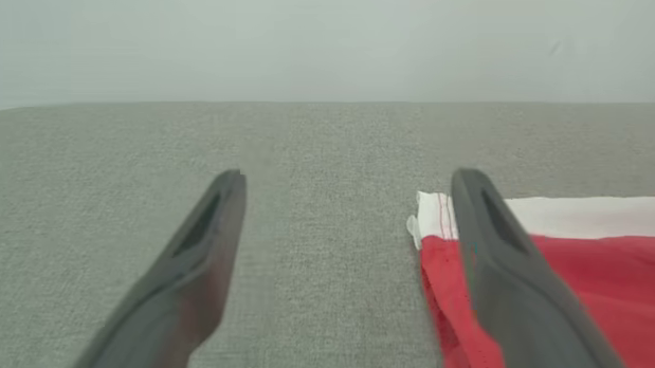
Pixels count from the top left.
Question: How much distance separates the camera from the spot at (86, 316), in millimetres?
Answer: around 235 millimetres

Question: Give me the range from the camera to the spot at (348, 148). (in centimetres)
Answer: around 35.2 centimetres

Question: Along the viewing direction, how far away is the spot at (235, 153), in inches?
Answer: around 13.7 inches

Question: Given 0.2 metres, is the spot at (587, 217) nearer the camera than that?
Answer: no

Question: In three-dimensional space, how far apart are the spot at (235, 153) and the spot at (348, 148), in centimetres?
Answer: around 7.7 centimetres

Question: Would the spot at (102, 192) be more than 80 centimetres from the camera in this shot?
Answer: no

